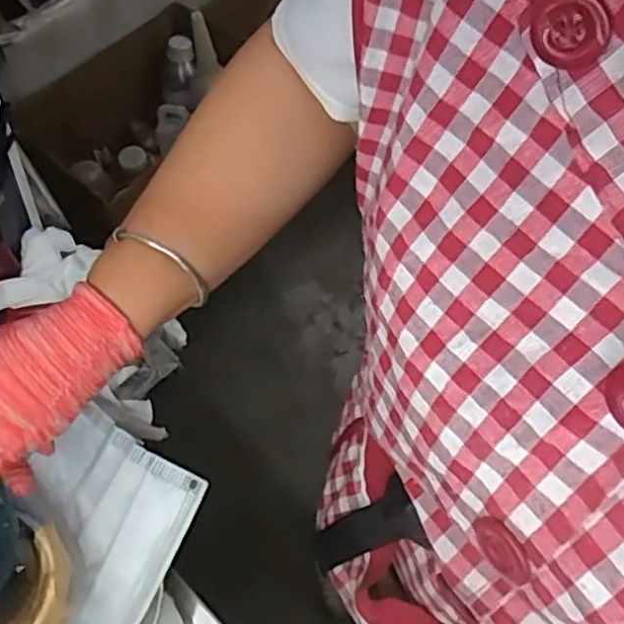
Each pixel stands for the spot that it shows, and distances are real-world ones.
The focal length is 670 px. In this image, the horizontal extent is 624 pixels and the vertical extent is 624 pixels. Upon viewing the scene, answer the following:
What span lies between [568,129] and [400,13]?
0.265 feet

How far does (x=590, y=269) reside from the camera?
21.9 cm

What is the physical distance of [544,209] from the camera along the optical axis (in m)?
0.225

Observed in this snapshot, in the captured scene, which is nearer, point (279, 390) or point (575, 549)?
point (575, 549)

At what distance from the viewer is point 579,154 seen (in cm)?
21.5

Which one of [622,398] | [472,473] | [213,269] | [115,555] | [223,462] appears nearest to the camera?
[622,398]

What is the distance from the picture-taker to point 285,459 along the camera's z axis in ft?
4.731

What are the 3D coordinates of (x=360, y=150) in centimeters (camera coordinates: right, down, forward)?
(2.1, -7.2, 29.4)

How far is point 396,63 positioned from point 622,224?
0.349 feet

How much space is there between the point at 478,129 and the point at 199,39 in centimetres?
110.4

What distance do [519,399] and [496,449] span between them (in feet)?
0.069

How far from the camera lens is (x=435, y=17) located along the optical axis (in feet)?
0.753

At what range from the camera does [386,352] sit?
0.916 feet

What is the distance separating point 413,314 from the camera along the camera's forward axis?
0.255m

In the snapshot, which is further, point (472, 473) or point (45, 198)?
point (45, 198)

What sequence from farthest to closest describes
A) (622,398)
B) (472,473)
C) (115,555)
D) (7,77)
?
1. (7,77)
2. (115,555)
3. (472,473)
4. (622,398)

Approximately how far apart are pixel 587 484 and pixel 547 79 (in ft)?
0.418

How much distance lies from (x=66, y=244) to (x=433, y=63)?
42.8 centimetres

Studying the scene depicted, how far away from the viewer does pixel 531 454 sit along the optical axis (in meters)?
0.235

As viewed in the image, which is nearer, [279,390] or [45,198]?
[45,198]

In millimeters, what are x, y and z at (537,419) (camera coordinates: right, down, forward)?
(72, 34, 231)

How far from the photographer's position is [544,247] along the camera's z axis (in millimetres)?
226

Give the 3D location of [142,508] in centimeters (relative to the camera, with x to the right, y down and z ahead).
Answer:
(-11.4, 13.0, 45.6)
